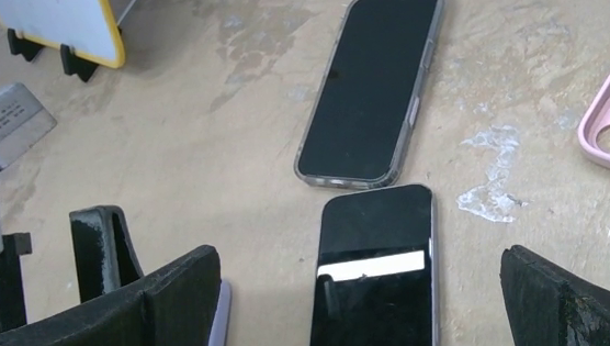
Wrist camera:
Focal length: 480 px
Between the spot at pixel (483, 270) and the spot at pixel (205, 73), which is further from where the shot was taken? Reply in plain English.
Between the spot at pixel (205, 73) and the spot at pixel (483, 270), the more distant from the lens is the spot at pixel (205, 73).
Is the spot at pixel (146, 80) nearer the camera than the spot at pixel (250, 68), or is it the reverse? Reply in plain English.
Between the spot at pixel (250, 68) and the spot at pixel (146, 80), the nearer to the camera turns out to be the spot at pixel (250, 68).
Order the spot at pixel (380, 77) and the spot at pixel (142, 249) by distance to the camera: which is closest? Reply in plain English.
Between the spot at pixel (380, 77) and the spot at pixel (142, 249), the one more in the foreground is the spot at pixel (380, 77).
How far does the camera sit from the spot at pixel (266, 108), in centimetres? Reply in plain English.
The spot at pixel (266, 108) is at a depth of 37 centimeters.
